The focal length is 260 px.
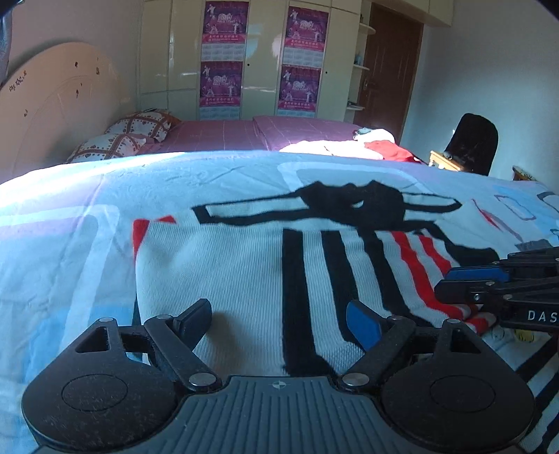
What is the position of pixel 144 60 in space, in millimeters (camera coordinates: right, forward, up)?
(-1227, 1706, 1649)

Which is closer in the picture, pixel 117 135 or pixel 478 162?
pixel 117 135

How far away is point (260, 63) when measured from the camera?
2035 mm

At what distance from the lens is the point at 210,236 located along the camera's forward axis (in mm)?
227

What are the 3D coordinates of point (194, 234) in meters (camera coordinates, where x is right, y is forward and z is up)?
(-0.076, 0.226, 0.007)

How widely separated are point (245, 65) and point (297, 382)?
2595 mm

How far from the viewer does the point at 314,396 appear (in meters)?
0.056

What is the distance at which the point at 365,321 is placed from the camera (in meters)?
0.114

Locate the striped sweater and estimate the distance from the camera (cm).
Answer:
(245, 265), 20.3 cm

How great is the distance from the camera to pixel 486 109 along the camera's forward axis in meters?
1.911

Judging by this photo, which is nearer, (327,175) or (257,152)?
(327,175)

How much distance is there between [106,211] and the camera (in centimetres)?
25.1

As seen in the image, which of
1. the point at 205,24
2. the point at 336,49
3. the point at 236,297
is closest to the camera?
the point at 236,297

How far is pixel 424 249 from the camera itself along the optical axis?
242mm

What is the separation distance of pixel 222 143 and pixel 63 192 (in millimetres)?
1244

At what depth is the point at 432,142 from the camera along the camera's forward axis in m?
2.856

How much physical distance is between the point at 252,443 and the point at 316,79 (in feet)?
9.109

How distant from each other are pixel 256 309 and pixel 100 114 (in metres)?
1.716
